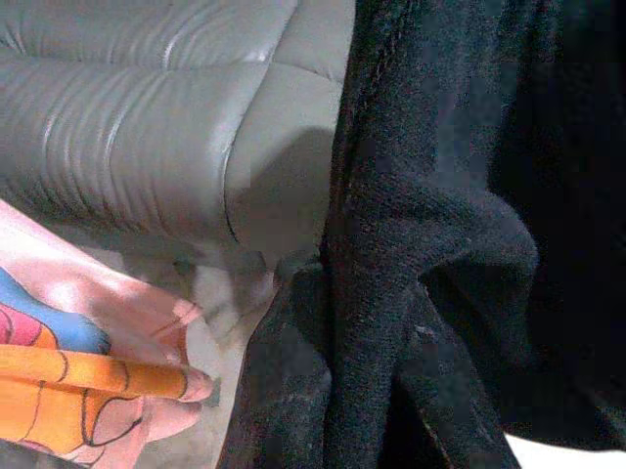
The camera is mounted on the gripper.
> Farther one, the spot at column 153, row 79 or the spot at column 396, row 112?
I'd go with the spot at column 153, row 79.
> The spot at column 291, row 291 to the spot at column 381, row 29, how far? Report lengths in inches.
About 1.8 inches.
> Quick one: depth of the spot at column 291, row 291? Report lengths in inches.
About 2.9 inches from the camera.
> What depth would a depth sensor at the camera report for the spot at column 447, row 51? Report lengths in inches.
It's about 2.6 inches away.
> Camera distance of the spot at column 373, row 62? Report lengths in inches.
The camera is 2.4 inches from the spot at column 373, row 62.
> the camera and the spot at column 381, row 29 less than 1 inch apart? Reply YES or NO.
NO.
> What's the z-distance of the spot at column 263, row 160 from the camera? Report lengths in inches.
Roughly 17.9 inches.
